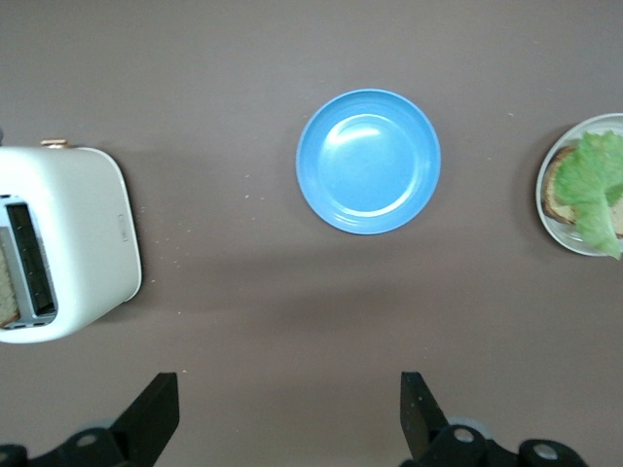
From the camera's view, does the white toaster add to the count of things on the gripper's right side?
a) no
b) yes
a)
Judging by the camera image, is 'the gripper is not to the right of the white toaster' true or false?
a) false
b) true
a)
